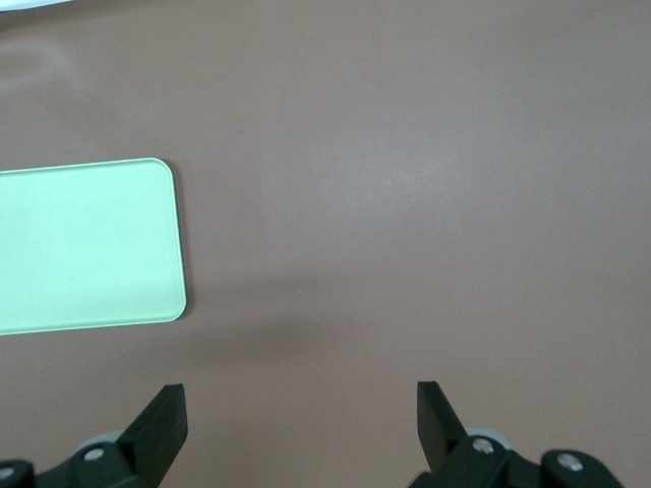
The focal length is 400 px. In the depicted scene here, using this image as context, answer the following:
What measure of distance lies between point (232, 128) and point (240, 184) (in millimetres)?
89

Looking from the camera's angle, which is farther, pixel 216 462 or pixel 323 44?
pixel 216 462

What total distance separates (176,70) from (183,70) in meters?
0.01

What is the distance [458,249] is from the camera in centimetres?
62.8

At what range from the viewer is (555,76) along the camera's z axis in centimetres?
60.6

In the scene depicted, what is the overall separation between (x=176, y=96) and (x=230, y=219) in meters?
0.21

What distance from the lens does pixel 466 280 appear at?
631mm

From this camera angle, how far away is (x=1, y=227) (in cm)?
63.4

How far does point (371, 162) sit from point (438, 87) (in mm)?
155

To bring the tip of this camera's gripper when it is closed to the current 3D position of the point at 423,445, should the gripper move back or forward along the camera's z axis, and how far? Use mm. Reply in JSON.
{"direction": "back", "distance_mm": 25}

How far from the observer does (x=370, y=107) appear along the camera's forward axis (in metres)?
0.62

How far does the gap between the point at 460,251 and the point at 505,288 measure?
9.4 cm

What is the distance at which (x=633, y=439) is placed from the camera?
643mm

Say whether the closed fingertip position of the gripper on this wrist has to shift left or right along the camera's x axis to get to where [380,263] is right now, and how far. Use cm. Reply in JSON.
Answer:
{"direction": "right", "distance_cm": 9.6}

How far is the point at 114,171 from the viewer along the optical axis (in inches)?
24.76

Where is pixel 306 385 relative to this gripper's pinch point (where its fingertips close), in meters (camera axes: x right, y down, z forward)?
(-0.025, 0.172, 0.486)

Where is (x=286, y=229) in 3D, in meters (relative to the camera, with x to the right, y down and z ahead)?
(-0.067, -0.026, 0.633)

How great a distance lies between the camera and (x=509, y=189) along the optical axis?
2.032 ft

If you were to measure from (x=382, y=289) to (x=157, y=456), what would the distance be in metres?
0.53

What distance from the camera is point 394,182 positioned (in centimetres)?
62.3

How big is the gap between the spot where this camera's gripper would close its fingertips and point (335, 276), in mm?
473

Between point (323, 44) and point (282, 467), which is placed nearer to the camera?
point (323, 44)

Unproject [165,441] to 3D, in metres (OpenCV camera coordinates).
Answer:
(-0.054, 0.066, 0.131)

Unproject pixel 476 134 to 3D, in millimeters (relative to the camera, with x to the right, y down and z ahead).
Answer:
(233, -174, 615)
